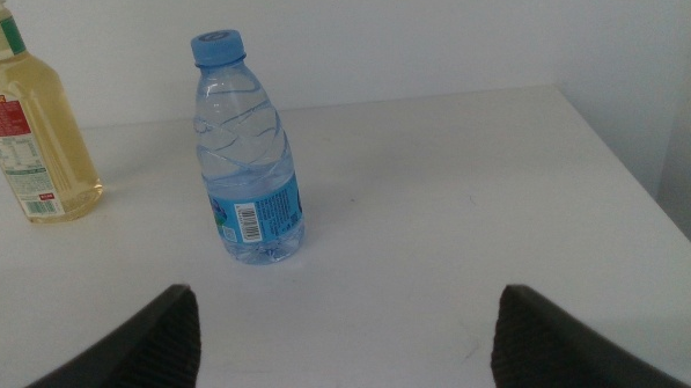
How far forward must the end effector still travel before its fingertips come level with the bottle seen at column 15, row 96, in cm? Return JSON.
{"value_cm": 31.3}
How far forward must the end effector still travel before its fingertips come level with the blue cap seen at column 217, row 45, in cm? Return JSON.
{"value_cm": 22.2}
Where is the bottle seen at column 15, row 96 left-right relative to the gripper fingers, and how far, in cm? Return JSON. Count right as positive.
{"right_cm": -25.0}
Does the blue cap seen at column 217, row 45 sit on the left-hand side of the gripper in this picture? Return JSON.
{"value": true}
